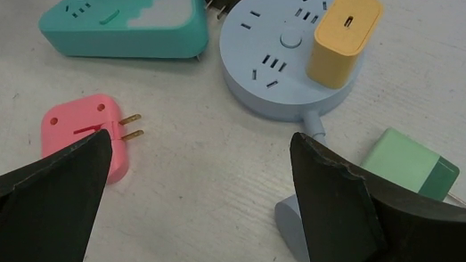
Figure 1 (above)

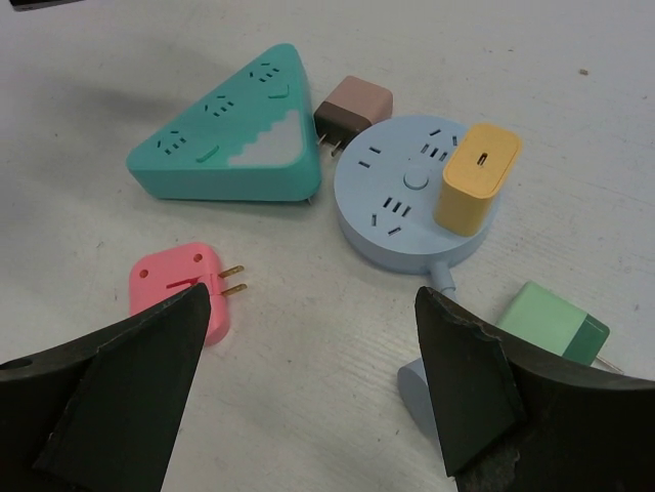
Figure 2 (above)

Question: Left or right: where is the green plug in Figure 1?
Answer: Right

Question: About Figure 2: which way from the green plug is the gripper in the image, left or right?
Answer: Left

